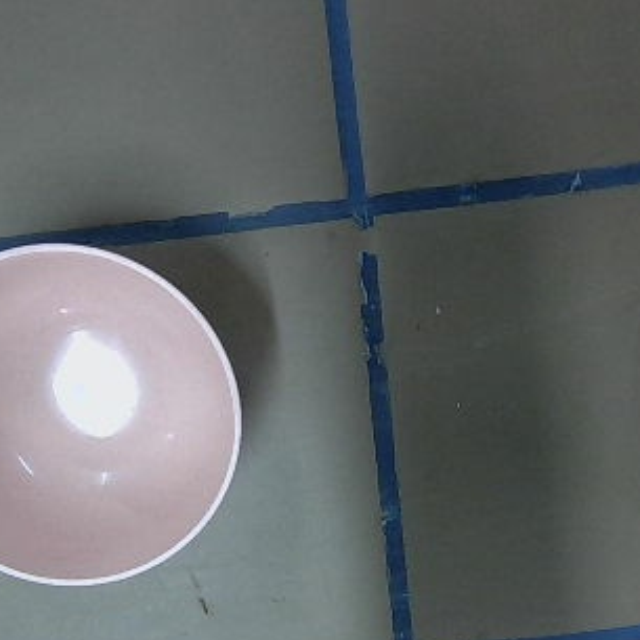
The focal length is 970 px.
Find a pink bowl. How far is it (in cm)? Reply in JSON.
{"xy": [66, 406], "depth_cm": 47.2}
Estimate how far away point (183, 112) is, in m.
0.452
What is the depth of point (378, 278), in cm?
47.1
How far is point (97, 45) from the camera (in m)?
0.445
